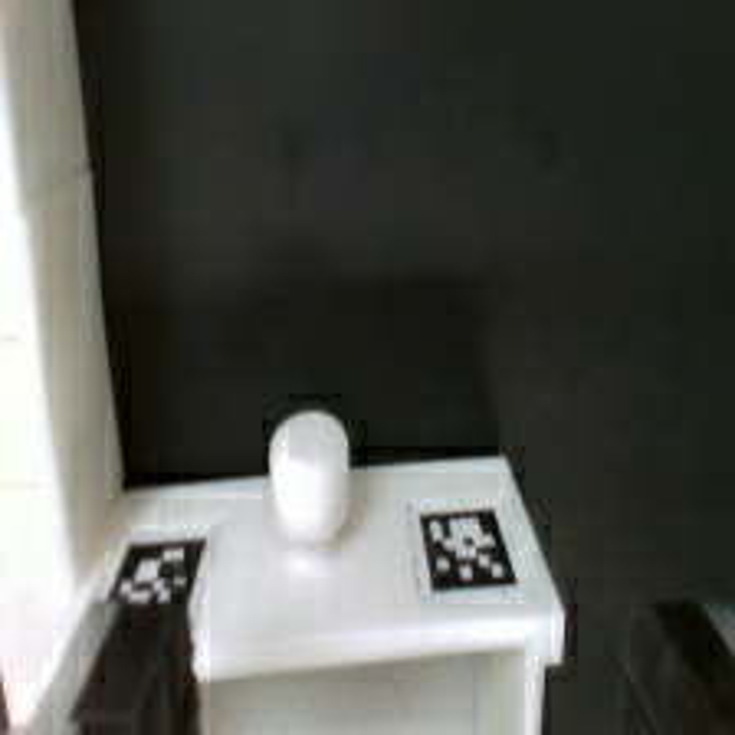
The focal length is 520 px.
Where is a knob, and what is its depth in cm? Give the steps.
Position in the image: (310, 474)
Edge pixels: (270, 475), (349, 475)
Span in pixels = 349 - 270 = 79 px
Actual span: about 1.8 cm
Depth = focal length * actual span / span in pixels = 520 * 1.8 / 79 = 11.8 cm
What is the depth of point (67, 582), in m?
0.122
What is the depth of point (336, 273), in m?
0.141
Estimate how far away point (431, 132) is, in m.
0.134
